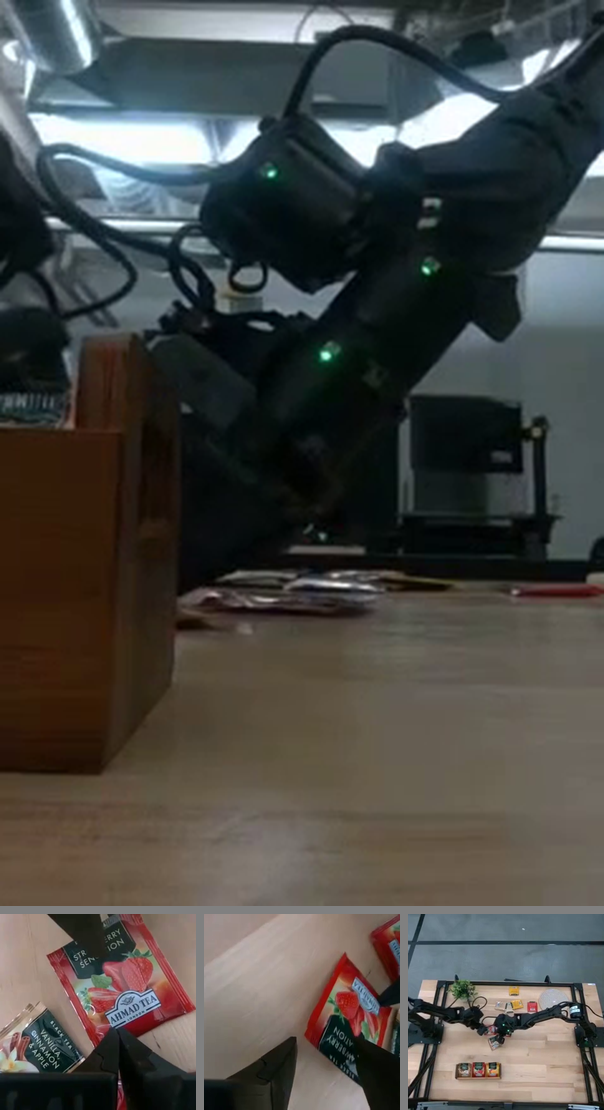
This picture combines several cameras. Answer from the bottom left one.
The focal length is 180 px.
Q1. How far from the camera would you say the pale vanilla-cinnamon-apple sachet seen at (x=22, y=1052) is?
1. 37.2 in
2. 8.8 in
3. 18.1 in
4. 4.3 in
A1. 4.

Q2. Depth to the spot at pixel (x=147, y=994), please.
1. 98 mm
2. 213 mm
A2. 1.

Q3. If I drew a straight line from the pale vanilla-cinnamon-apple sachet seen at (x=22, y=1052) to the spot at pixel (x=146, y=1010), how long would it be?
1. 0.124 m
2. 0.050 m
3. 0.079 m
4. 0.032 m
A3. 3.

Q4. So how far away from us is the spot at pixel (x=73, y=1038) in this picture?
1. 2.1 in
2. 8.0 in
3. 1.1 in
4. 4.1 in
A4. 4.

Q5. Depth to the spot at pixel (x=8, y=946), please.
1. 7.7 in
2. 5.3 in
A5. 2.

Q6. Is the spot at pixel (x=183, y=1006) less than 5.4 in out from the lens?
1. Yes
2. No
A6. 1.

